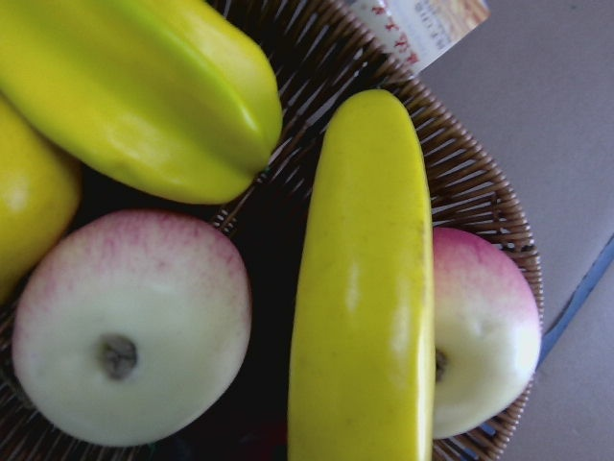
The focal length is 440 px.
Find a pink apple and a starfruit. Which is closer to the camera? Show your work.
Pink apple: at (486, 314), depth ≈ 15.3 cm
Starfruit: at (150, 88), depth ≈ 13.2 cm
Compare the depths: 13.2 < 15.3
Closer: starfruit
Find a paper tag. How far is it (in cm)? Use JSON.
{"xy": [416, 31], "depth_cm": 20.4}
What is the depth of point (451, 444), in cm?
21.8
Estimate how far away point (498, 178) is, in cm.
18.5
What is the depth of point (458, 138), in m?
0.181
